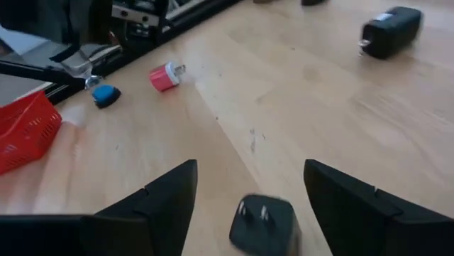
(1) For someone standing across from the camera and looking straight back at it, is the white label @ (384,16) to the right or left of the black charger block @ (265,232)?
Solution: Left.
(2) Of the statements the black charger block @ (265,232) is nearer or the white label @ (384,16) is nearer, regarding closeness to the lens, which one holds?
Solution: The black charger block is nearer.
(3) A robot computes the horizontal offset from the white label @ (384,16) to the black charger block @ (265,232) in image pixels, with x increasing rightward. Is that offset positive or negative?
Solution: Negative.
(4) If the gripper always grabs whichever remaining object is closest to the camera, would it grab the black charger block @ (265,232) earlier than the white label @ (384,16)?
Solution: Yes.
